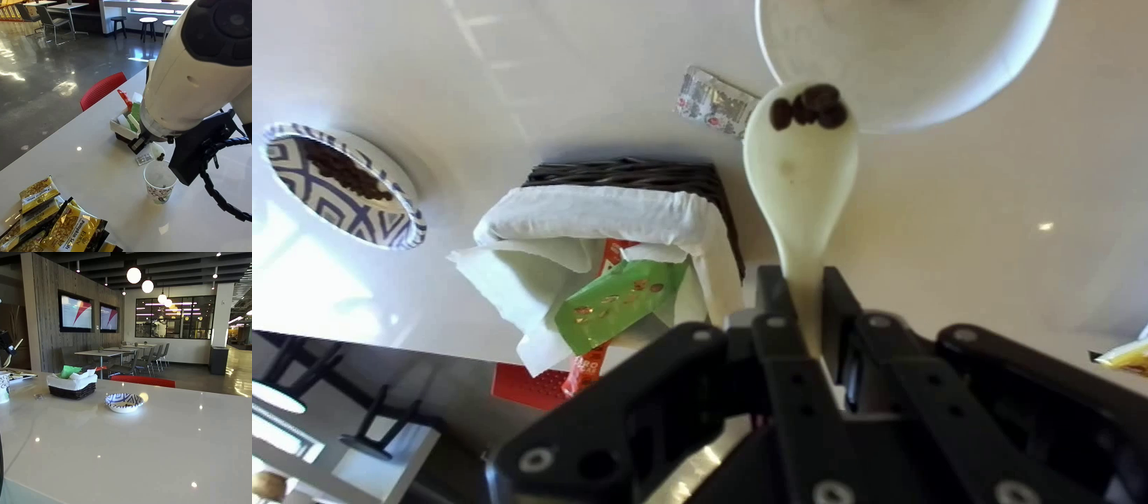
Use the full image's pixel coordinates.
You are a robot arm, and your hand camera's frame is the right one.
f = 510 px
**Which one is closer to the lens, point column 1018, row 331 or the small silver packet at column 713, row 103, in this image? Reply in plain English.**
In this photo, of point column 1018, row 331 and the small silver packet at column 713, row 103, the one closer to the camera is the small silver packet at column 713, row 103.

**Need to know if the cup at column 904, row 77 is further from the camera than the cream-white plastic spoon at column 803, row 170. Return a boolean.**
True

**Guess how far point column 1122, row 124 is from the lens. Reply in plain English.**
Measured from the camera, point column 1122, row 124 is 28.0 cm away.

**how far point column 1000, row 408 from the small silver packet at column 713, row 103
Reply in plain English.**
Between point column 1000, row 408 and the small silver packet at column 713, row 103, the distance is 26.4 cm.

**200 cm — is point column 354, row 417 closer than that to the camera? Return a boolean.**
False

